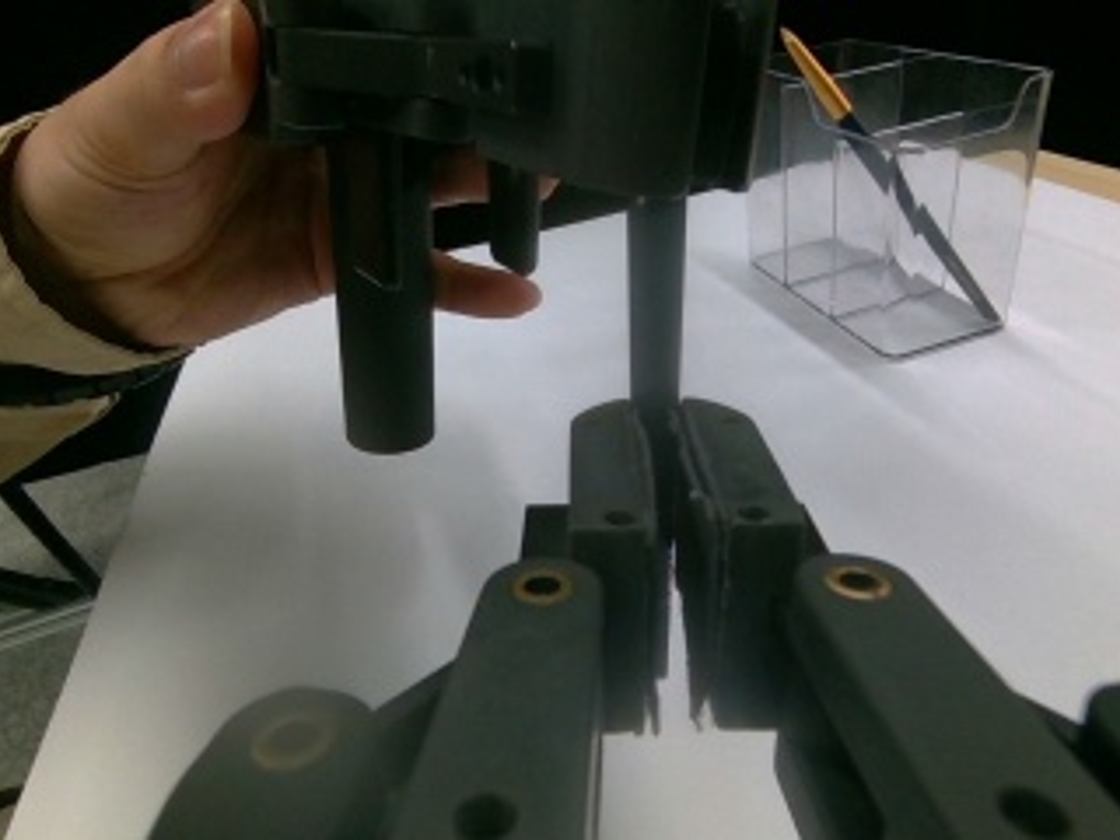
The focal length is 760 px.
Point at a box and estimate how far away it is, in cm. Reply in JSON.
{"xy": [887, 201], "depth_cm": 27.8}
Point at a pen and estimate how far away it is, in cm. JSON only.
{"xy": [834, 103], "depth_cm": 28.5}
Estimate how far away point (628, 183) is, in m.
0.085
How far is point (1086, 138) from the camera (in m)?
1.010
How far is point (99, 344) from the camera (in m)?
0.196
